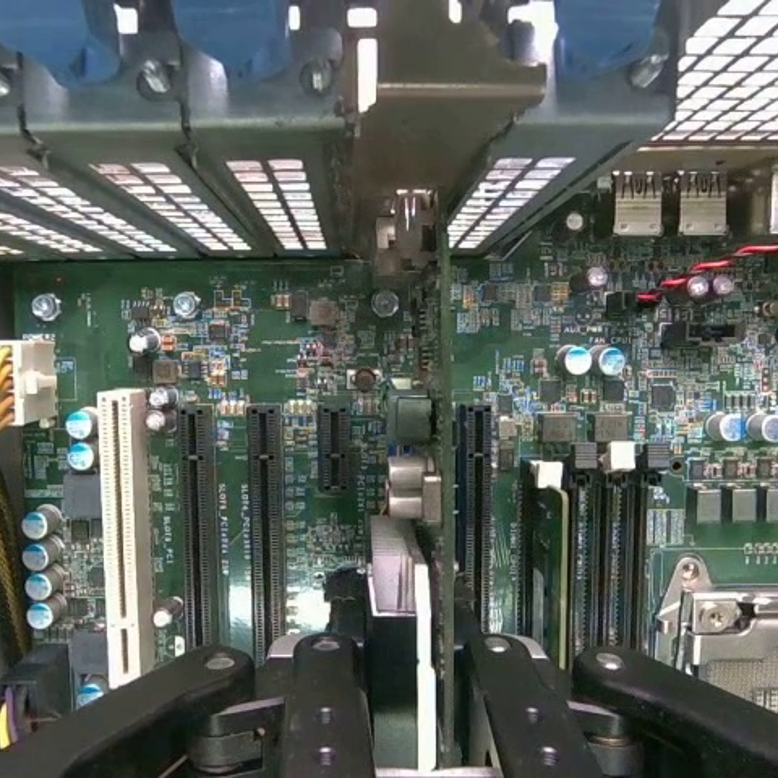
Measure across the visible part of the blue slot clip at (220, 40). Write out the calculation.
Physical size ≈ 1.2 cm
Opposite edges: (182, 40), (289, 40)
Apparent size = 289 − 182 = 107 px
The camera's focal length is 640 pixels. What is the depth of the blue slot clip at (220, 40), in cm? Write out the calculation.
Depth = focal length × physical size / apparent size = 640 × 1.2 / 107 = 7.2 cm
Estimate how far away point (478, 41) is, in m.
0.07
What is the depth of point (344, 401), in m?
0.19
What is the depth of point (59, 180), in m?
0.10
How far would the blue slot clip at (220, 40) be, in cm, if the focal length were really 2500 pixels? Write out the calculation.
Depth = focal length × physical size / apparent size = 2500 × 1.2 / 107 = 28.0 cm
